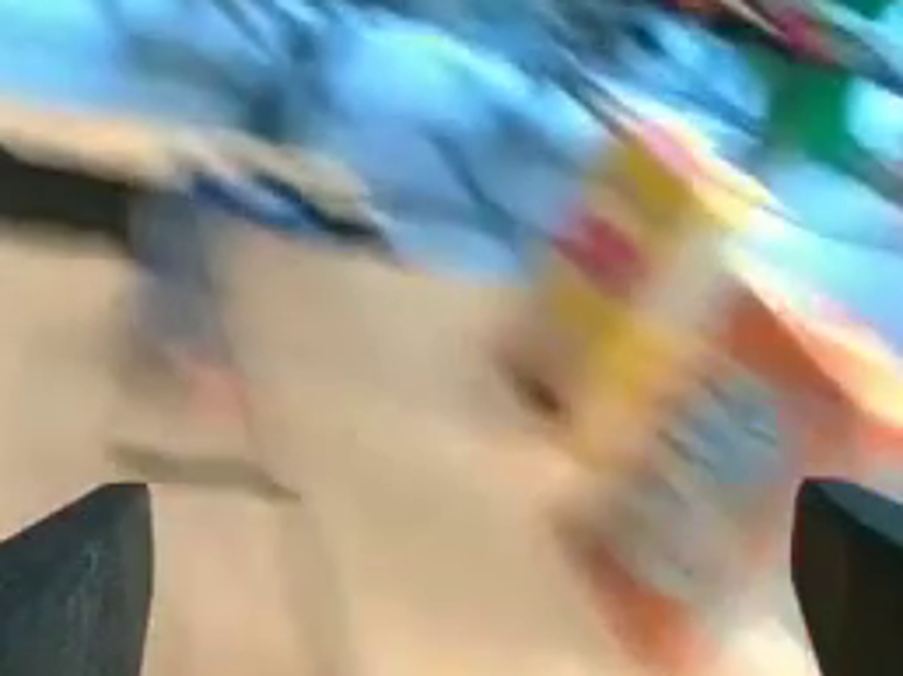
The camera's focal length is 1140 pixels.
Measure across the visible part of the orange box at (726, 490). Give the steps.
Physical span ≈ 12.7 cm
Opposite edges: (606, 611), (876, 341)
Span in the image = sqrt((876 - 606)^2 + (611 - 341)^2) = 382 px
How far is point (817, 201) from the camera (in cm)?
411.2
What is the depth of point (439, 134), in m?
3.455
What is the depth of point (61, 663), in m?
0.083
